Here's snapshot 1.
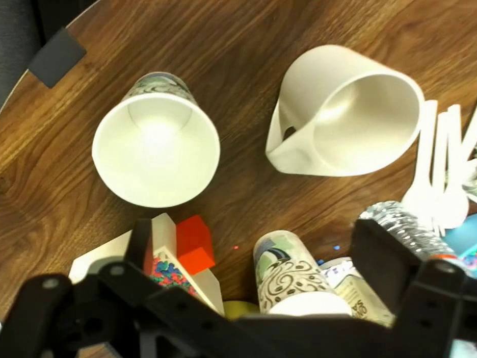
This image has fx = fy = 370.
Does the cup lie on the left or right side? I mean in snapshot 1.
right
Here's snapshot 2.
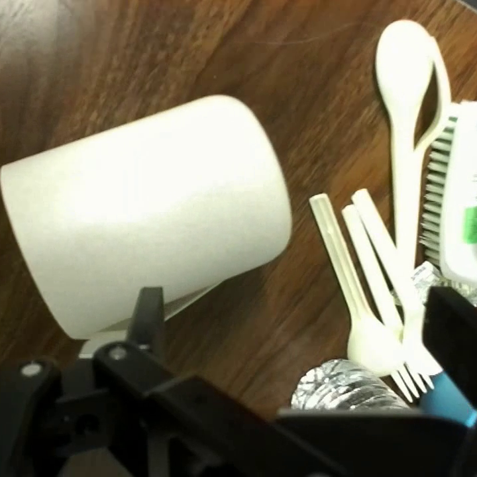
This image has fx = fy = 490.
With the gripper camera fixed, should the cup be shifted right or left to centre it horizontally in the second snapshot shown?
right
